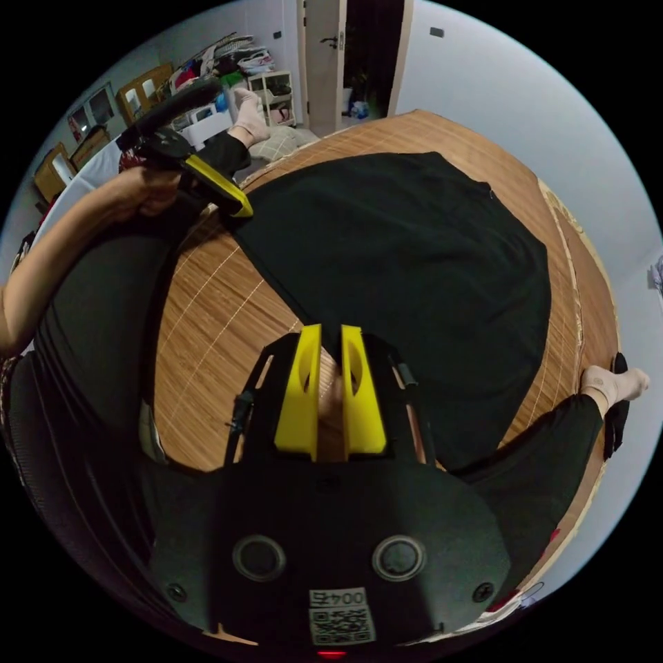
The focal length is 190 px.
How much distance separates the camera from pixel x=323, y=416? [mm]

Approximately 272 mm.

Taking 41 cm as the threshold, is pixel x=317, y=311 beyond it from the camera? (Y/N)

N.

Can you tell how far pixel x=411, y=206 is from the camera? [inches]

Approximately 14.4 in.

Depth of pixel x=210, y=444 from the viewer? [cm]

Approximately 26.1 cm.

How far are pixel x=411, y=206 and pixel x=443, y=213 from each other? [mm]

Approximately 89 mm.

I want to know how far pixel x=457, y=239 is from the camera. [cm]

Approximately 34.7 cm.

